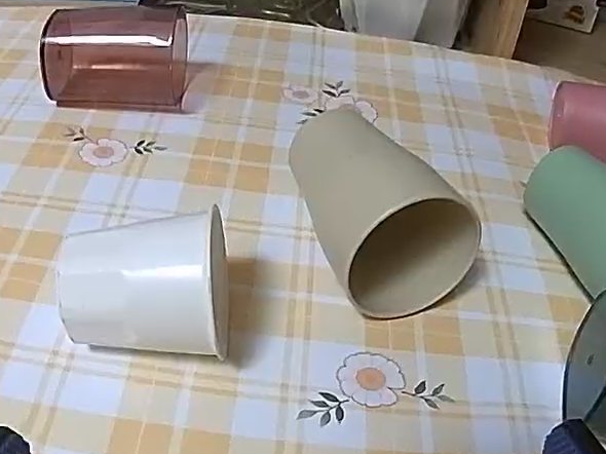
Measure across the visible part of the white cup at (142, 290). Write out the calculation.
True size ≈ 5.2 cm
Edges: (142, 222), (142, 349)
Size in the image = 349 - 222 = 127 px
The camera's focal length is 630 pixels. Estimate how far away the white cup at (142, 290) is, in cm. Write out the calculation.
Depth = focal length · true size / size in the image = 630 · 5.2 / 127 = 25.8 cm
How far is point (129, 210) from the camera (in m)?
0.344
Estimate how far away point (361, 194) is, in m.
0.280
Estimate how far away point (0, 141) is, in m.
0.381
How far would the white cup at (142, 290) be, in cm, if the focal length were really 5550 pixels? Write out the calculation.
Depth = focal length · true size / size in the image = 5550 · 5.2 / 127 = 227.2 cm
